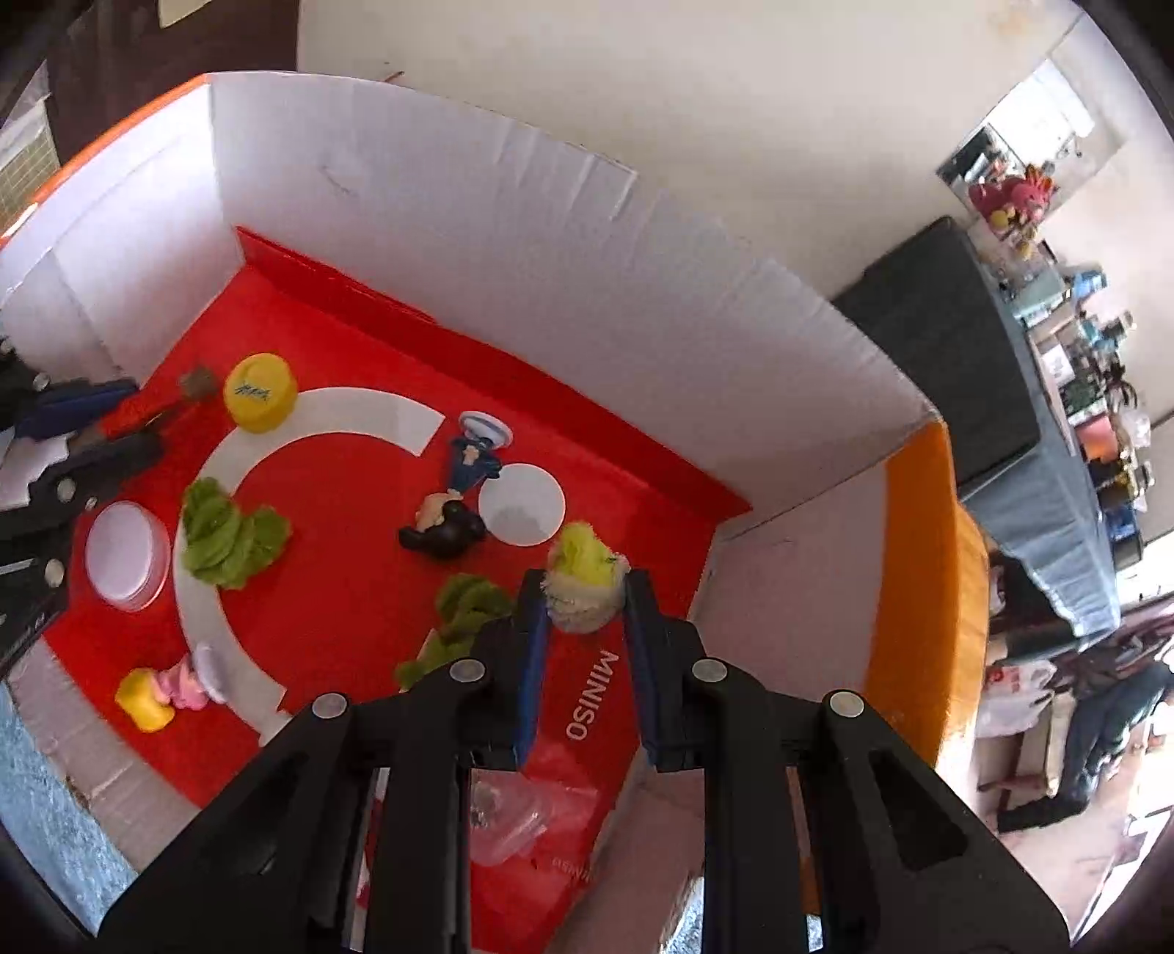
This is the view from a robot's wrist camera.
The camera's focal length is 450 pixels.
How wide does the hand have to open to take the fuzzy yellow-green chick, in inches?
0.8
